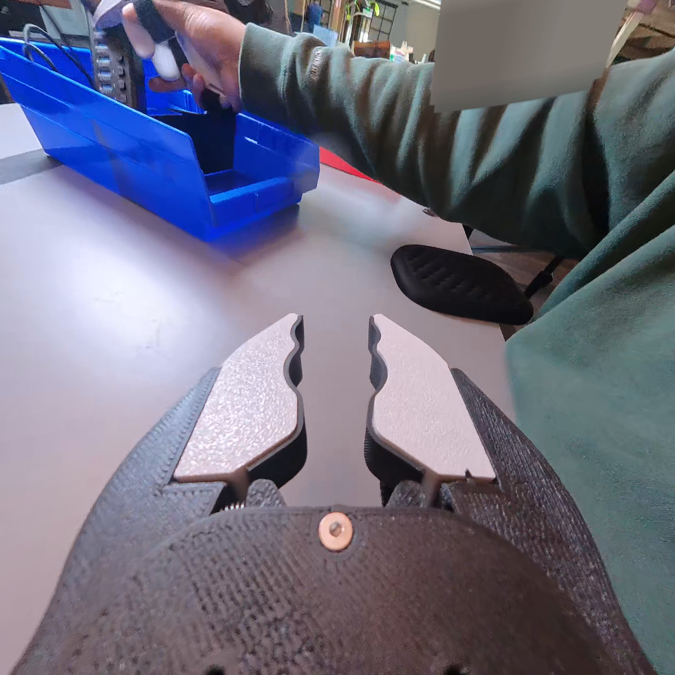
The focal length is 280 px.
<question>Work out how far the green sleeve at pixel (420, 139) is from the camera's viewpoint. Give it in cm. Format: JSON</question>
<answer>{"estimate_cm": 29}</answer>
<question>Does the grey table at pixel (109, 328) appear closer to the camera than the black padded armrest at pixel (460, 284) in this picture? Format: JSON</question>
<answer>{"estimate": true}</answer>
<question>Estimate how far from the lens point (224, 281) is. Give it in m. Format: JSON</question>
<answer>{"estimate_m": 0.28}</answer>
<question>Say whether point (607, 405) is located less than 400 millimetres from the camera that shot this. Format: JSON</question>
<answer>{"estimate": true}</answer>
